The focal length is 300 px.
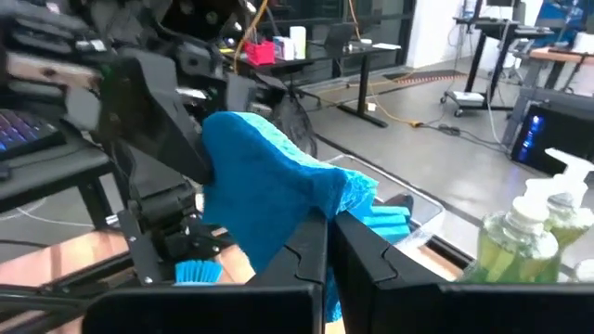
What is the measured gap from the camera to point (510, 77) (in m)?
3.874

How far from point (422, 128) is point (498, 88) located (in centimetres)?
134.0

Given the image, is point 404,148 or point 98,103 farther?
point 404,148

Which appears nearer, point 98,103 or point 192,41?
point 98,103

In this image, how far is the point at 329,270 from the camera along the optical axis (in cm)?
9.1

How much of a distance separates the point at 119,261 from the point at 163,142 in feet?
1.372

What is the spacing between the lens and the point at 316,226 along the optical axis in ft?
0.283

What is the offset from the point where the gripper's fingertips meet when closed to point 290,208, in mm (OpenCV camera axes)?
(-15, -3, 5)

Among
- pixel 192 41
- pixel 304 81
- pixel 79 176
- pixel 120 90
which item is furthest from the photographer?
pixel 304 81

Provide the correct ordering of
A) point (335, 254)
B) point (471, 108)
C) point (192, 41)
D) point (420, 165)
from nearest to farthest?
point (335, 254) < point (192, 41) < point (420, 165) < point (471, 108)

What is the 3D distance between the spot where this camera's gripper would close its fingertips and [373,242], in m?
0.034

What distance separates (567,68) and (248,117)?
3.649m

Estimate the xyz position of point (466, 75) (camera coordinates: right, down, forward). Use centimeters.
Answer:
(237.9, -132.2, 433.5)

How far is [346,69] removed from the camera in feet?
15.213

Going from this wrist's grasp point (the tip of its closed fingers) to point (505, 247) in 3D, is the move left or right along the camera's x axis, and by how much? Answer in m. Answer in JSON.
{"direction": "right", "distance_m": 0.173}

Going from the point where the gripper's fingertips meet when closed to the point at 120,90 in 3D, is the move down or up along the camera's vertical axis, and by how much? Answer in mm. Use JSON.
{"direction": "up", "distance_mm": 60}

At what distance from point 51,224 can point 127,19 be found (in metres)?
2.242

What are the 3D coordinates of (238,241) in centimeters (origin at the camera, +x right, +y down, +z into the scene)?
(-3.0, 3.5, 14.1)

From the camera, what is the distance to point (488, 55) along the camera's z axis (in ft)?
12.226

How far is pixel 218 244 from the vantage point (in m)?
0.513

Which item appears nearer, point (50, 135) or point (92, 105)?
point (92, 105)

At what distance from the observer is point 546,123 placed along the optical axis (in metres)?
2.299

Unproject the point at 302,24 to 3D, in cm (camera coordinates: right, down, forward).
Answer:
(-0.5, -177.8, 375.0)

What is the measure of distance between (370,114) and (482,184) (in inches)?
58.82

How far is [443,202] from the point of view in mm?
2063

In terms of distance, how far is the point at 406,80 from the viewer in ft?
15.096

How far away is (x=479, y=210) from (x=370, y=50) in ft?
5.335
